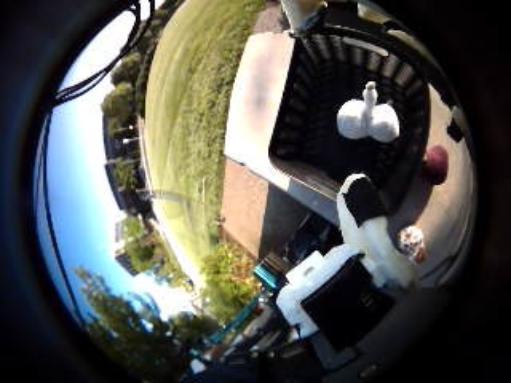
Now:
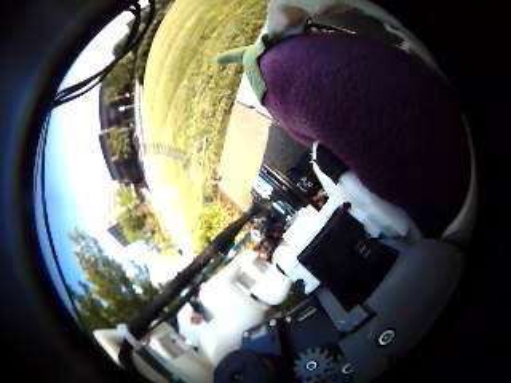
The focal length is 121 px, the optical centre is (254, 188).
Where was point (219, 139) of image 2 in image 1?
[218, 181]
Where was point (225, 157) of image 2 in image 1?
[226, 199]
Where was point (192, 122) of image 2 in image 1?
[190, 161]
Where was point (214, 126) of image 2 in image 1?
[212, 168]
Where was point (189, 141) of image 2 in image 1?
[189, 180]
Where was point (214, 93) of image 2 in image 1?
[208, 132]
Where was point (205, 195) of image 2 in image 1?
[210, 235]
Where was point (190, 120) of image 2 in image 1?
[189, 159]
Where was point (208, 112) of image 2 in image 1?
[204, 153]
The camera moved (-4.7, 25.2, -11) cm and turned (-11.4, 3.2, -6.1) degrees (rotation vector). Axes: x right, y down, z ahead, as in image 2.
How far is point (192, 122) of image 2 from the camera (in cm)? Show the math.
In image 1: (190, 161)
Lens distortion: too large to triangulate
Depth ~ 203.0 cm
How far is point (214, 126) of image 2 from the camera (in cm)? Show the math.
In image 1: (212, 168)
Lens distortion: too large to triangulate
Depth ~ 164.3 cm
